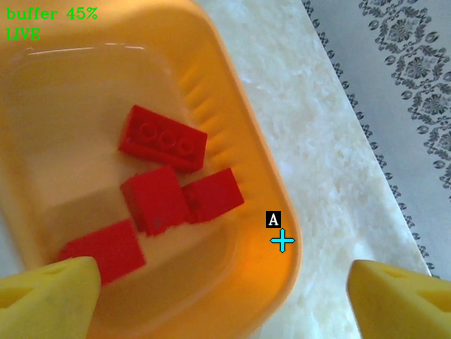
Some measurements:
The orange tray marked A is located 130 mm from the end effector's fingertips.
